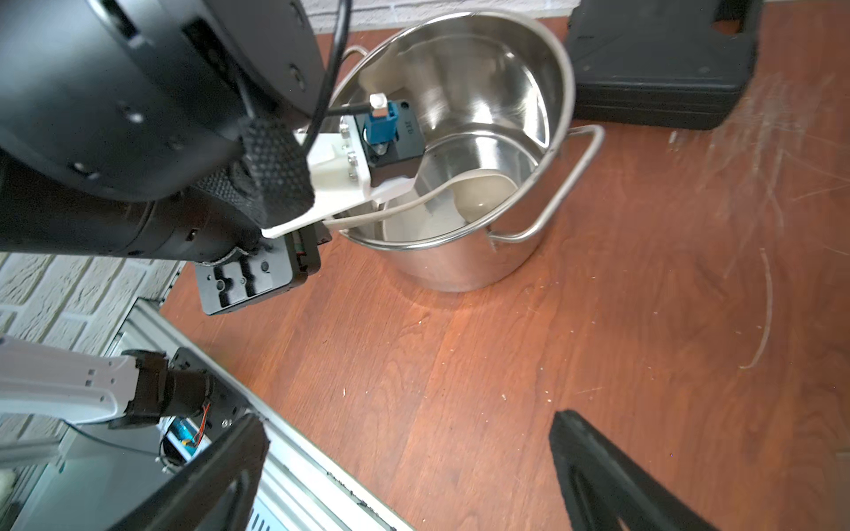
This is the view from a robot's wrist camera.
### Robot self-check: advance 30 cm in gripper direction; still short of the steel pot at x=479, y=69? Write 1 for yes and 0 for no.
1

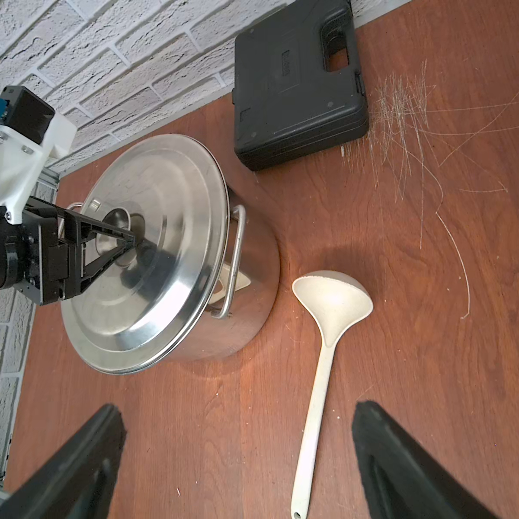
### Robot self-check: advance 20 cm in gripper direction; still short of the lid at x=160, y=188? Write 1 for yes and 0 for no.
1

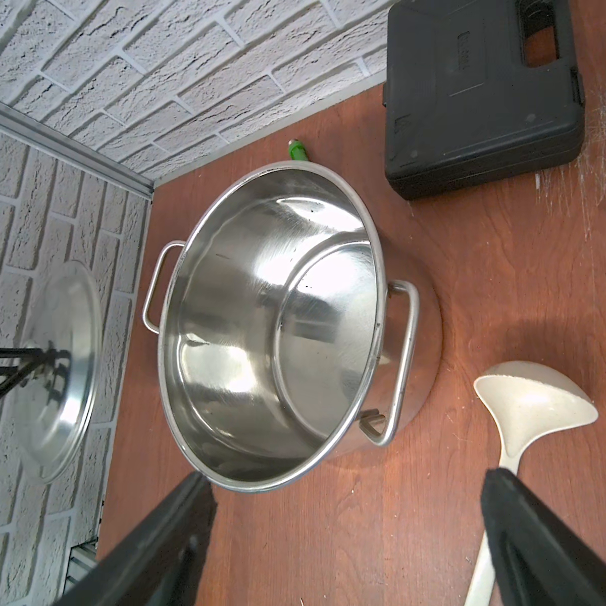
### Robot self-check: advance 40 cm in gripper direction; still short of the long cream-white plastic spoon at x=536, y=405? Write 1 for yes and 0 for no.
0

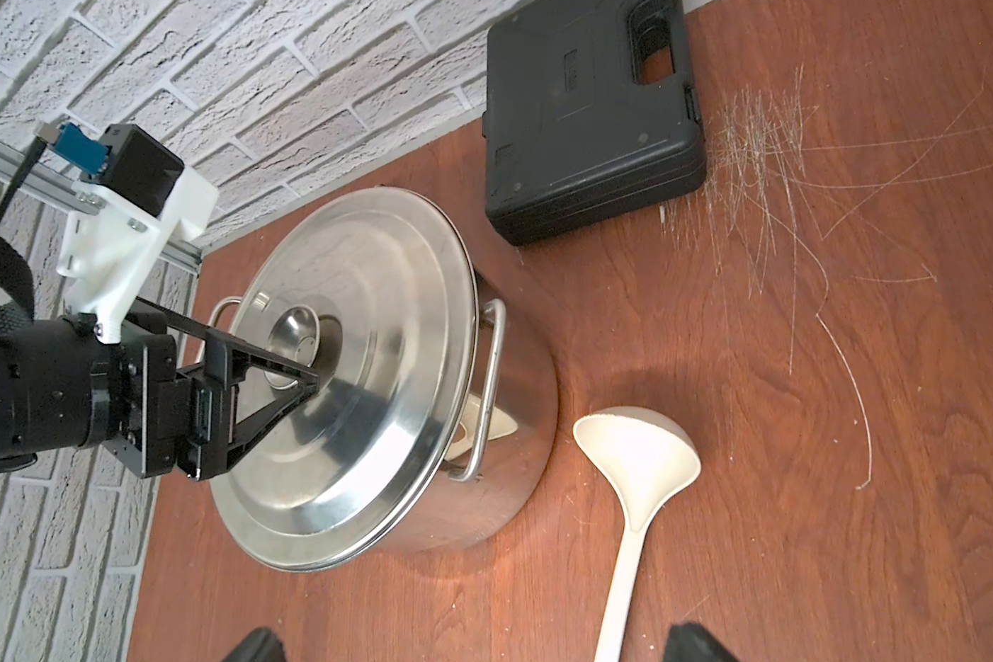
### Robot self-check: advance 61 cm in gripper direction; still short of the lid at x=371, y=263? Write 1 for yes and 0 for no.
0

